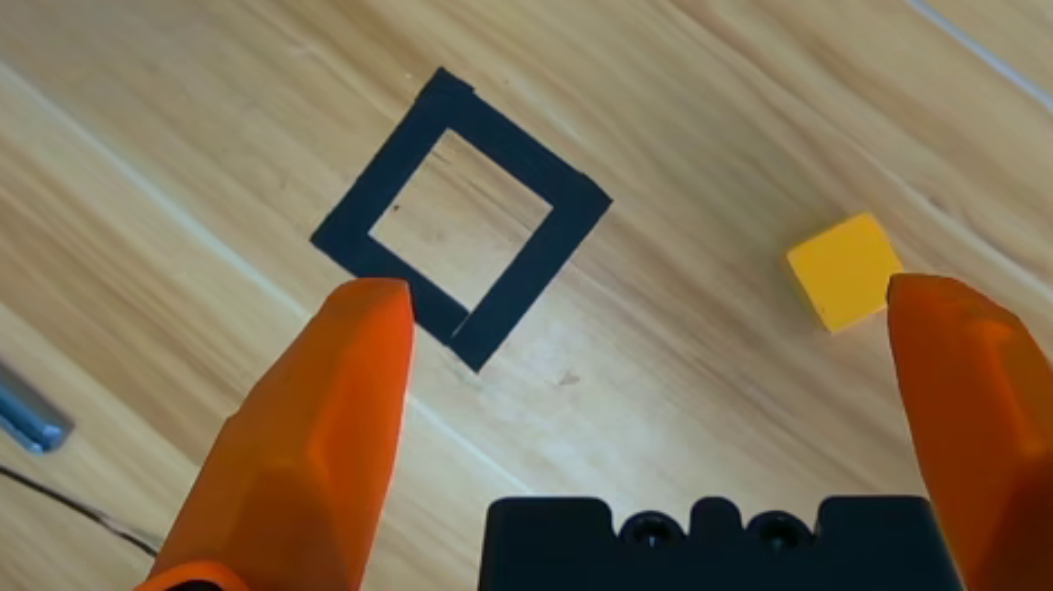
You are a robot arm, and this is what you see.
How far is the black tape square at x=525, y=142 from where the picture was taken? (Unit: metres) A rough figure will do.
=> The depth is 0.41 m.
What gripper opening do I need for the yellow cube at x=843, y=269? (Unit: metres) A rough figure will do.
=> Something like 0.04 m.
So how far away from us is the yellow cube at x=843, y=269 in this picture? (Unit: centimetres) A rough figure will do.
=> 36 cm.
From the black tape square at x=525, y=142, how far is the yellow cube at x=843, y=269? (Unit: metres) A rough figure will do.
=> approx 0.16 m
